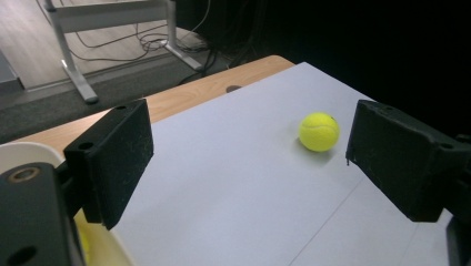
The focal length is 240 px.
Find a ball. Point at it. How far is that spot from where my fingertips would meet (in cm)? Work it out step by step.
Where the fingertips would meet: pixel (245, 122), depth ≈ 10.8 cm
Ball: pixel (319, 132), depth ≈ 38.5 cm
Ahead = object depth - fingertip depth = 38.5 - 10.8 = 27.7 cm
Right of the fingertips ≈ 12.9 cm
Down from the fingertips ≈ 0.3 cm
Distance = √(ahead² + right² + down²) = √(27.7² + 12.9² + 0.3²) = 30.6 cm
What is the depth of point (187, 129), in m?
0.420
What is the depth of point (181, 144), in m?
0.391
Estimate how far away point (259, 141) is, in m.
0.424
